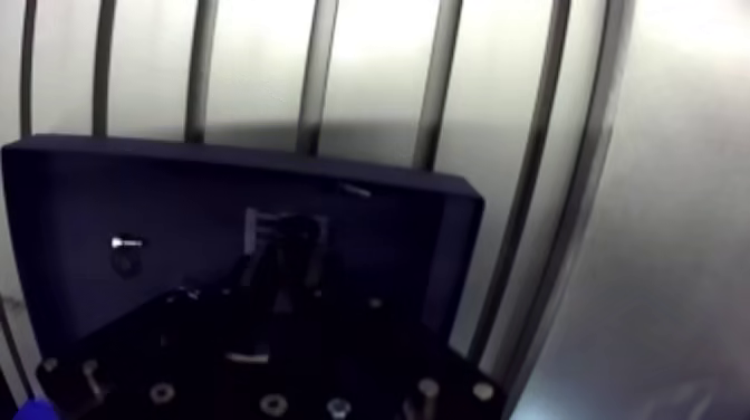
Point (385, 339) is 3 inches above the table.
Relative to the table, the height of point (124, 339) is 3 inches.
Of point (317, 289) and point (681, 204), point (681, 204) is lower.
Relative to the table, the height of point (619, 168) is 0 inches.
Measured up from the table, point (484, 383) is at 4 inches.
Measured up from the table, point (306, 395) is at 4 inches.
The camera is 7 inches above the table.
